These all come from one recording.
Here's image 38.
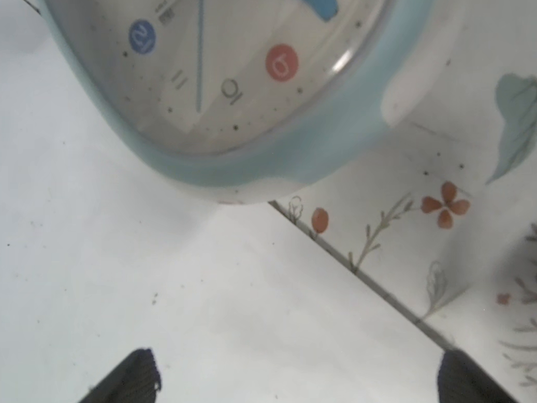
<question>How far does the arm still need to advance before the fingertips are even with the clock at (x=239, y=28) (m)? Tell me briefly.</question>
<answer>Still 0.023m.</answer>
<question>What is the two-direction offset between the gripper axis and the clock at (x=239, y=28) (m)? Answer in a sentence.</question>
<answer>0.012m left and 0.079m up should do it.</answer>
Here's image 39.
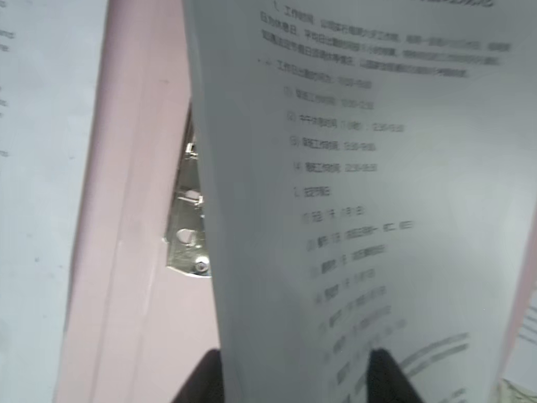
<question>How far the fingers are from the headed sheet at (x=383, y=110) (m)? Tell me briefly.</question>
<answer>roughly 0.123m</answer>
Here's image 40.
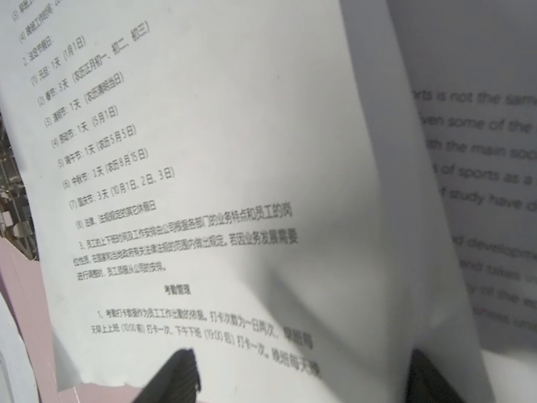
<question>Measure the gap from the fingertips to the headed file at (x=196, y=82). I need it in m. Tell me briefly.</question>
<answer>0.080m, roughly.</answer>
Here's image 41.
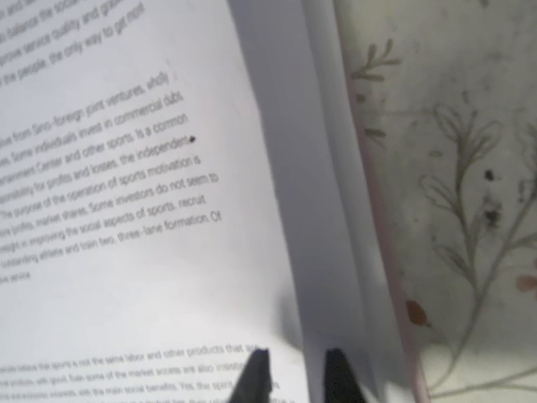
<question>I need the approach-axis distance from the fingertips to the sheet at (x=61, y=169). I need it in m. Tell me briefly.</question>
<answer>Close to 0.039m.</answer>
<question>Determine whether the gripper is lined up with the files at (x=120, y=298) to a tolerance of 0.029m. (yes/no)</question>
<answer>no</answer>
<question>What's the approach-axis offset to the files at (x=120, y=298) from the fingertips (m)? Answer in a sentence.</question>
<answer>It's 0.027m.</answer>
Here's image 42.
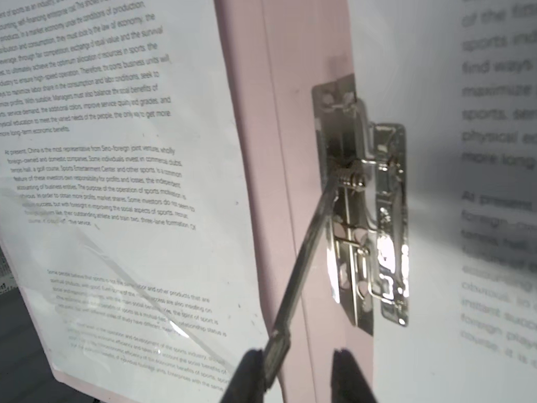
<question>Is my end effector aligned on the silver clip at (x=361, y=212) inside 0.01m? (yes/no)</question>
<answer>no</answer>
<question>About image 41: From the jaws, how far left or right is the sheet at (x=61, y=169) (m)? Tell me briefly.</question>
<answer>Estimate: 0.075m left.</answer>
